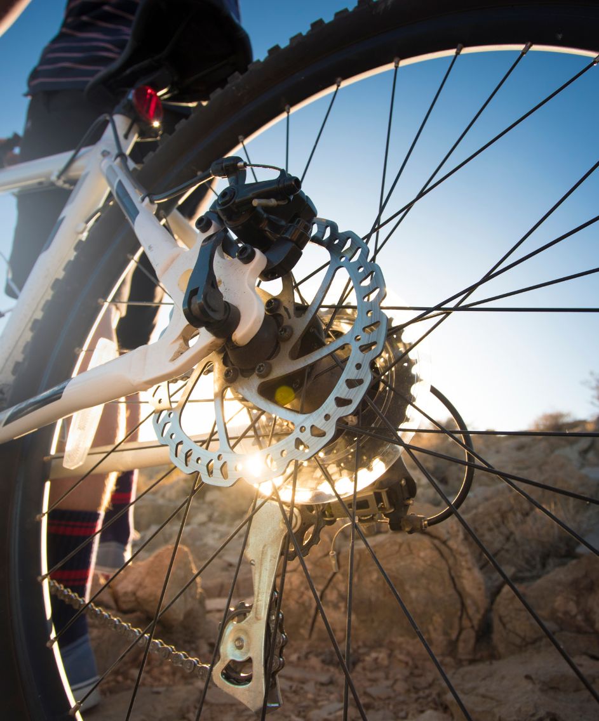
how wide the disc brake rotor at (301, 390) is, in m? Best guess: 0.153 metres.
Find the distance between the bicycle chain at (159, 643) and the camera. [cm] 50.5 centimetres.
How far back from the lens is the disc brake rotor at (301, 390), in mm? Estimated at 451 millimetres.
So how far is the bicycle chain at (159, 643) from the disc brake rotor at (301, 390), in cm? Roughly 19.9 centimetres in a straight line.
